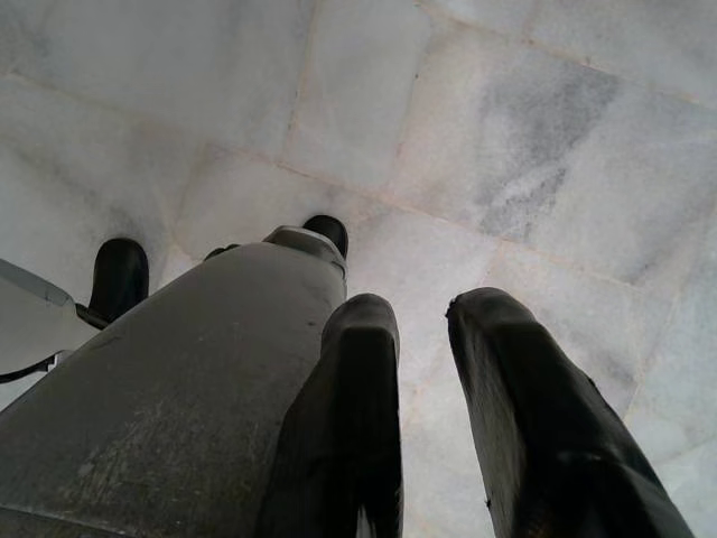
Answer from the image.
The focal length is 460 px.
* **estimated depth of the surface at (508, 179):** 24.2 inches
* **camera depth of the surface at (692, 335):** 25.4 inches
* **the surface at (234, 231) depth value:** 24.7 inches
